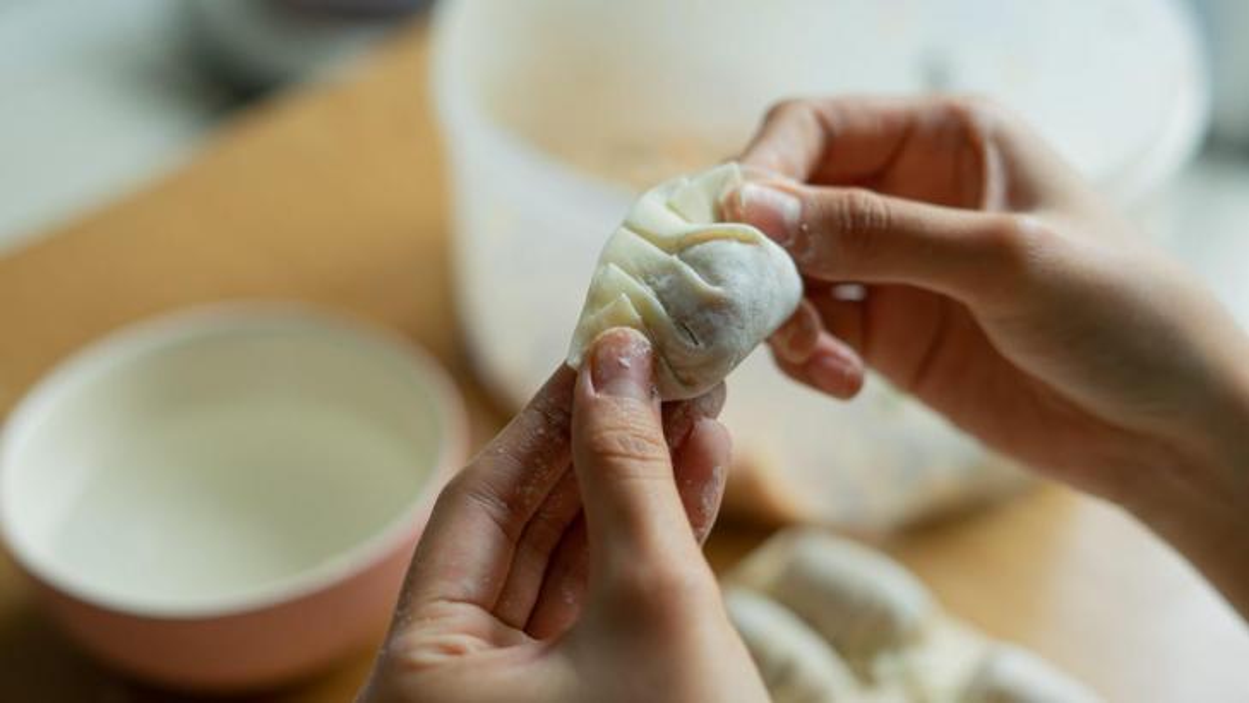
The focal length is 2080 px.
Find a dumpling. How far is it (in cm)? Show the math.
Location: (689, 283)
Edges: (657, 383), (741, 170)
Apparent size = sqrt((741 - 657)^2 + (383 - 170)^2) = 229 px
Physical size: about 5.0 cm
Depth = focal length * physical size / apparent size = 2080 * 5.0 / 229 = 45.4 cm
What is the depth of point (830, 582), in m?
0.59
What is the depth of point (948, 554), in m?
0.64
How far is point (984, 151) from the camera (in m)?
0.52
